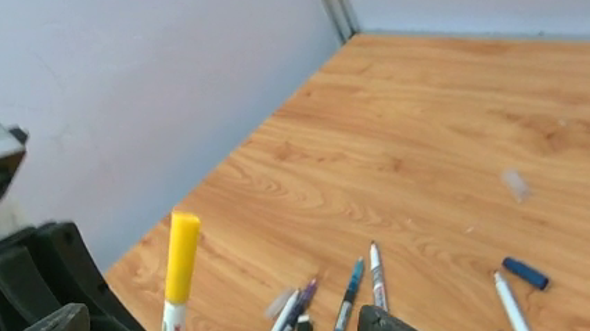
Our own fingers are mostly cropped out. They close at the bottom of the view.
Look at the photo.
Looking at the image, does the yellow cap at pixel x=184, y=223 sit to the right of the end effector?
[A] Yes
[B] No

[B] No

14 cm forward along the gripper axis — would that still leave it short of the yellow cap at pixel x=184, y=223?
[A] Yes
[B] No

[B] No

